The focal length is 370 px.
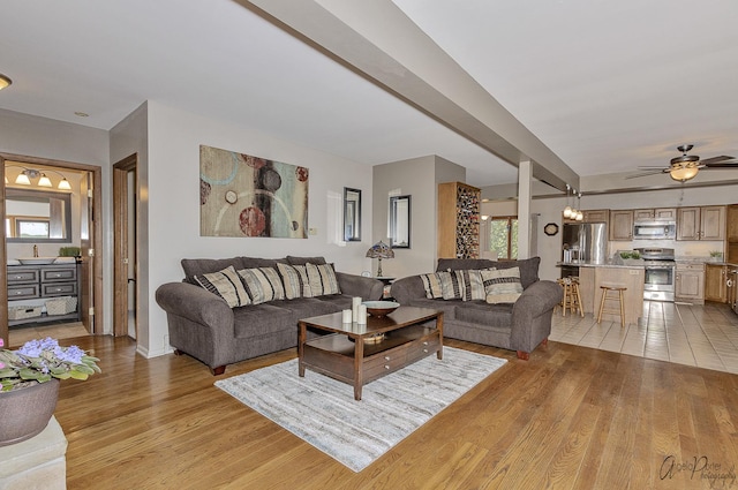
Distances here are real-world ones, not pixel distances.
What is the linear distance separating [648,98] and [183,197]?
469 centimetres

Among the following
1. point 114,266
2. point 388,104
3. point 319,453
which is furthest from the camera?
point 114,266

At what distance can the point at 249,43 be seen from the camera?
2.52 metres

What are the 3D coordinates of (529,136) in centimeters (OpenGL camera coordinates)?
(198, 134, -451)

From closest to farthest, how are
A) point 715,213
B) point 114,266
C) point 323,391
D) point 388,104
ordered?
point 323,391, point 388,104, point 114,266, point 715,213

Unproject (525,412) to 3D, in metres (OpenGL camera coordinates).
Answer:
(1.06, -1.14, -2.49)

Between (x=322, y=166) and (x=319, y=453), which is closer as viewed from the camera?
(x=319, y=453)

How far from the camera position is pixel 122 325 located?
14.3 feet

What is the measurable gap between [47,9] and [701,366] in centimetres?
579

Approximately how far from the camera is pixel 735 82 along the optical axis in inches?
122

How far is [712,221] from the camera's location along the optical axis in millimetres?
6984

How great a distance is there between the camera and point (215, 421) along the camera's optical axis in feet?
7.64

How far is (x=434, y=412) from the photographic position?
2.45 metres

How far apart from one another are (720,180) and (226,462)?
8.04m

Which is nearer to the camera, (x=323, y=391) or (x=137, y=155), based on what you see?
(x=323, y=391)

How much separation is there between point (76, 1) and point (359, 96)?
2062mm

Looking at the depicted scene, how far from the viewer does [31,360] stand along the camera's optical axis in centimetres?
125

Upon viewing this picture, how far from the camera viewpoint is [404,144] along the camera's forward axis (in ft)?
16.6

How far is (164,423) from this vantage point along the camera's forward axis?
2.29m

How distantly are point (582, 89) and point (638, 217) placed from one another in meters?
5.83

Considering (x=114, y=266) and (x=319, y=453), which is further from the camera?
(x=114, y=266)

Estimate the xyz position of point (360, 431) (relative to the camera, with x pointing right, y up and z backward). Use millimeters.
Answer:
(-52, -1119, -2191)

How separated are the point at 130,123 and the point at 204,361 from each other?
2643 mm
